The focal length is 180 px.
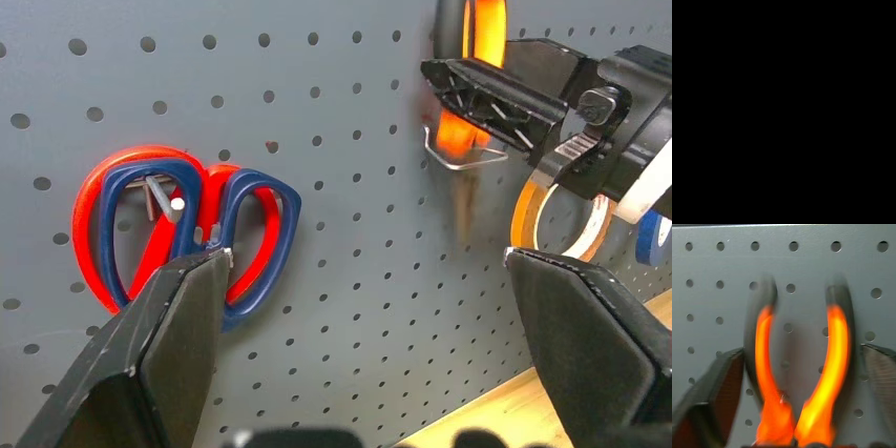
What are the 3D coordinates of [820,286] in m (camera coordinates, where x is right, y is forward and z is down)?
(0.021, 0.108, -0.029)

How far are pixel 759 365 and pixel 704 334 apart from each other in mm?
62

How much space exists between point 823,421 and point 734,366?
0.159ft

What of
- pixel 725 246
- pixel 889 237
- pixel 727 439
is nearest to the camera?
pixel 727 439

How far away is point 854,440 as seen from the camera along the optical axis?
0.114 m

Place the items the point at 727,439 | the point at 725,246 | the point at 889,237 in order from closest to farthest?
the point at 727,439 → the point at 889,237 → the point at 725,246

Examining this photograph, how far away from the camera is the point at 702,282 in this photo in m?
0.124

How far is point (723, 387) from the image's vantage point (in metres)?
0.071

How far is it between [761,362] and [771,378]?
10 millimetres

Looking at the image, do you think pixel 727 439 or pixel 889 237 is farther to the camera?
pixel 889 237

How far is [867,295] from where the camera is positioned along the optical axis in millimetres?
102

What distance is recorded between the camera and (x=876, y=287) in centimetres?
10.1

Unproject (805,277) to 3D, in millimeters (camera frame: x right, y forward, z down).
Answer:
(13, 109, -34)

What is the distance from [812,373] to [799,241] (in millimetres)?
79

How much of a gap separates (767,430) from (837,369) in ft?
0.153

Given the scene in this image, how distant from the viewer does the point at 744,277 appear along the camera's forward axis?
0.384 ft

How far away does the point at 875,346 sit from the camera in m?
0.093

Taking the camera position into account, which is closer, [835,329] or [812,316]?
[835,329]

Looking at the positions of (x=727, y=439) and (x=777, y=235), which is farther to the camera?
(x=777, y=235)

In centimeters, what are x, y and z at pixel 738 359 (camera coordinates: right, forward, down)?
(-2.1, 8.4, 1.1)

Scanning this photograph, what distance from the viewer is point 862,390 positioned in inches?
4.27

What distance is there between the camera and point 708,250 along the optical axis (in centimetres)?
12.0

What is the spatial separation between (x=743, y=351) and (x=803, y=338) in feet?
0.129
